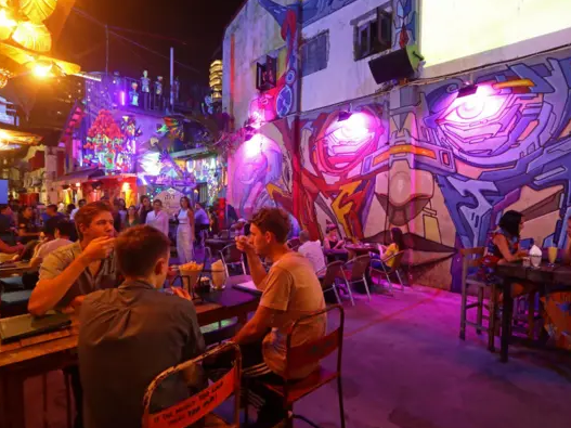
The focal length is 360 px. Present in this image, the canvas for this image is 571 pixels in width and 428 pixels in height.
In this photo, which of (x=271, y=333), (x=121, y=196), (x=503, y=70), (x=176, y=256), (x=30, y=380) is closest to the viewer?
(x=271, y=333)

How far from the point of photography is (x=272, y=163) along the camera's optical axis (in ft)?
38.7

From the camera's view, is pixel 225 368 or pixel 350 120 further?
pixel 350 120

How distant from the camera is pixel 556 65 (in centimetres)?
571

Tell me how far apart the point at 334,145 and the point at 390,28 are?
3.06 m

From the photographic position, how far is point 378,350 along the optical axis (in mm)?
4325

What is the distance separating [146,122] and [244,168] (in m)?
11.6

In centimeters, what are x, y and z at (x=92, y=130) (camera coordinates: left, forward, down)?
(1112, 2150, -484)

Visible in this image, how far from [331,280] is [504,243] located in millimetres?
2522

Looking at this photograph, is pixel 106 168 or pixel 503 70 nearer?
pixel 503 70

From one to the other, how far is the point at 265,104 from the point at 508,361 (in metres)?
10.3

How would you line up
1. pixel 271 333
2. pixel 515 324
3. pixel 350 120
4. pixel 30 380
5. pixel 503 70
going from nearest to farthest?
pixel 271 333, pixel 30 380, pixel 515 324, pixel 503 70, pixel 350 120

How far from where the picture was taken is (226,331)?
3.51m

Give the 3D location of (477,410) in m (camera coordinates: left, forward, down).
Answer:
(-1.70, 3.07, 1.73)

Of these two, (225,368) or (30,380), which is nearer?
(225,368)

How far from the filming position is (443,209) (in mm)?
7207

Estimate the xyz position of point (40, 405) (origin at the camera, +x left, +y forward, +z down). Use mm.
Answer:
(2134, 3300, 1678)

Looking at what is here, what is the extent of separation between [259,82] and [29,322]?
439 inches

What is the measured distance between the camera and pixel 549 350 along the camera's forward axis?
4.19 metres

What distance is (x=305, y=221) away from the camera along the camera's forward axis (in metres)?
10.7

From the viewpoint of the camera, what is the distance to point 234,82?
14.1m

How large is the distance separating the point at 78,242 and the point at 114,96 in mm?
21282

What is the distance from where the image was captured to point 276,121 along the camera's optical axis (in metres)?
11.6
